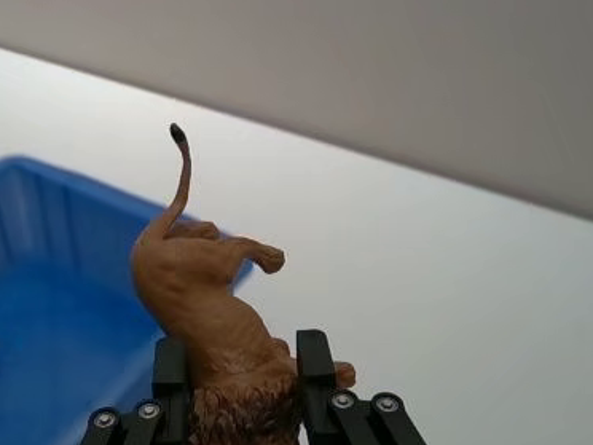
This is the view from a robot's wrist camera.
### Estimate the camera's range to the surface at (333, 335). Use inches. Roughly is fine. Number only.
15

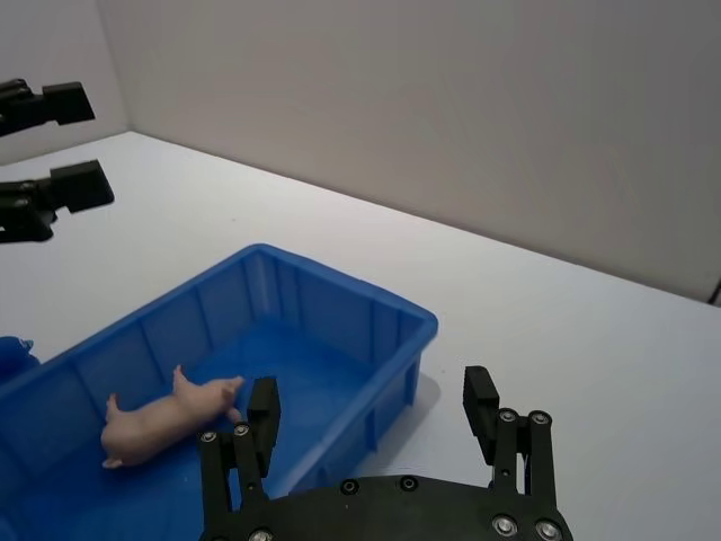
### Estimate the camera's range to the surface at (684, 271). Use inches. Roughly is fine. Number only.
16

